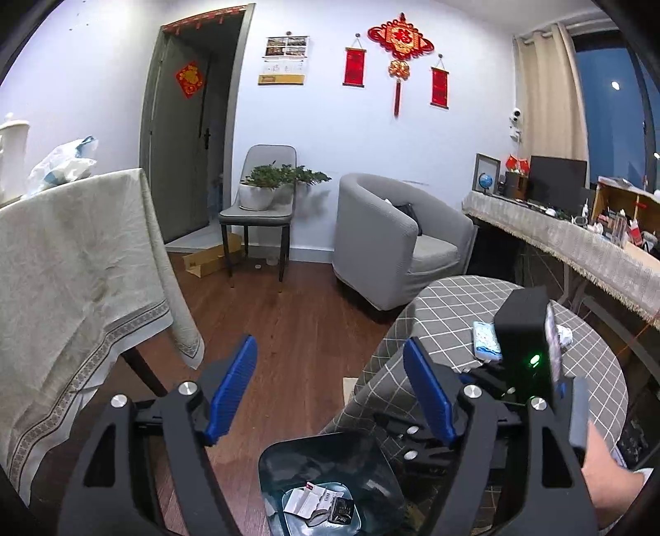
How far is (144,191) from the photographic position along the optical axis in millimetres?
330

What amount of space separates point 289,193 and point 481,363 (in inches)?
57.24

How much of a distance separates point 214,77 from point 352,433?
3028 millimetres

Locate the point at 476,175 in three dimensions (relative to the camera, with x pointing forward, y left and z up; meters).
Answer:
(1.575, -1.119, 0.738)

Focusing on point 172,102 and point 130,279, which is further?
point 172,102

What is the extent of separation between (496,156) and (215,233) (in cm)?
258.9

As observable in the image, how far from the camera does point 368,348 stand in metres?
1.054

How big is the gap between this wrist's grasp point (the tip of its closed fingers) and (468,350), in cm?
26.1

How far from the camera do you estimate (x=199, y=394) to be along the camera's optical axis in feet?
0.235

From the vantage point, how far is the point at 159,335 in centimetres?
94.2

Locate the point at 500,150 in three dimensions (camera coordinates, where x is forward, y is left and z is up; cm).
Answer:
(148.2, -136.2, 97.0)

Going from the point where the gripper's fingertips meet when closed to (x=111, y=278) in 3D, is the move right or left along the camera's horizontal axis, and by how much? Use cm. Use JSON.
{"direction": "left", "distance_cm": 32.6}

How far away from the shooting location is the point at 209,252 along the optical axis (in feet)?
5.295

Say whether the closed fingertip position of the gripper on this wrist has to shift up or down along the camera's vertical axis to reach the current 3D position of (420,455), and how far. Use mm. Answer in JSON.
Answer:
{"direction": "down", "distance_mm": 77}

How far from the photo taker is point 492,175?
1.557 meters

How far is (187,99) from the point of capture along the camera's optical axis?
169.2 centimetres

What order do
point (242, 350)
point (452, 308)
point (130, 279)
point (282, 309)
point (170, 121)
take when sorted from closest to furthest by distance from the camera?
1. point (242, 350)
2. point (130, 279)
3. point (452, 308)
4. point (282, 309)
5. point (170, 121)

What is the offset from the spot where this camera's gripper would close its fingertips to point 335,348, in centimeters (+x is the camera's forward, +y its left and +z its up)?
(90.4, -3.0, -28.3)

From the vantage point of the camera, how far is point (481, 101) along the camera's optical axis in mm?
1327

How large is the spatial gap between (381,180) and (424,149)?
0.419 metres

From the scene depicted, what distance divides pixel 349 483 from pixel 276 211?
127.8 centimetres

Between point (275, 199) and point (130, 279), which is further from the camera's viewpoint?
point (275, 199)

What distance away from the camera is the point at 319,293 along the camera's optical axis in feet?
4.755

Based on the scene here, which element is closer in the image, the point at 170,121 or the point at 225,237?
the point at 225,237

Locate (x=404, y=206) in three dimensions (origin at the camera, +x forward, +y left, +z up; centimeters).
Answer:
(152.7, -48.9, 42.3)

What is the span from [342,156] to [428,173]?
2.029 ft

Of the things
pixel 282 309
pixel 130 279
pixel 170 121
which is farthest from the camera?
pixel 170 121
